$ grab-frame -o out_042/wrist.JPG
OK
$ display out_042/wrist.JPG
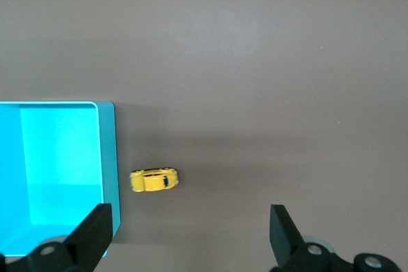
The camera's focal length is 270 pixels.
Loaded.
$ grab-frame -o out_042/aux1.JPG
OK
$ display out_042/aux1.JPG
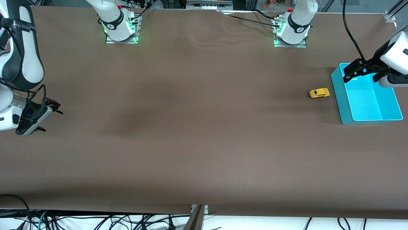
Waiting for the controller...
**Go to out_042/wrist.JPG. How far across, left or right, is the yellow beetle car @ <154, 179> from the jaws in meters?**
0.106 m to the left

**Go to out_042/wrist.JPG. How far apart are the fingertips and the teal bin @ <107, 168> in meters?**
0.444 m

